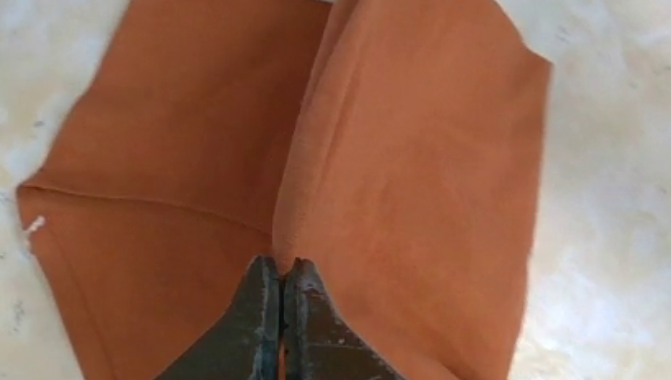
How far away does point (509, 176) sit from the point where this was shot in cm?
26.9
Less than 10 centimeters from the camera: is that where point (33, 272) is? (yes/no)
no
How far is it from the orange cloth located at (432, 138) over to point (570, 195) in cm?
6.4
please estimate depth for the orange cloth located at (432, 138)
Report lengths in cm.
25.7
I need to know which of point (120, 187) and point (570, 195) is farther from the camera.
point (570, 195)
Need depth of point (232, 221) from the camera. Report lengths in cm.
24.9
